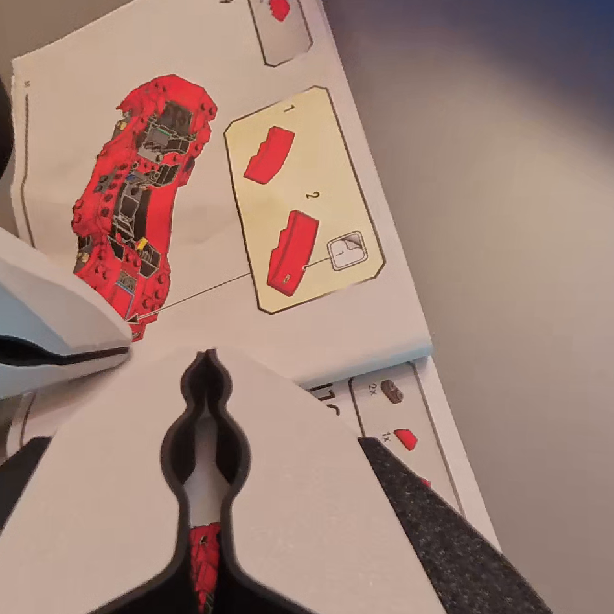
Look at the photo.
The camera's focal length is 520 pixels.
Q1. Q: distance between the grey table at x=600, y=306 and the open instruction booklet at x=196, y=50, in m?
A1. 0.165 m or so.

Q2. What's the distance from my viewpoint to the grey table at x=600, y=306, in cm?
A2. It's roughly 13.8 cm from the lens.

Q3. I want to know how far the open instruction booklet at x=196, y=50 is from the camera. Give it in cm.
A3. Estimated at 21.2 cm.

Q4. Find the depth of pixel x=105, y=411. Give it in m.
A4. I'd estimate 0.094 m.

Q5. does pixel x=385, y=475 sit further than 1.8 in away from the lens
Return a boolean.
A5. true

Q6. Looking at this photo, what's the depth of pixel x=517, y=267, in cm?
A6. Its depth is about 14.7 cm.

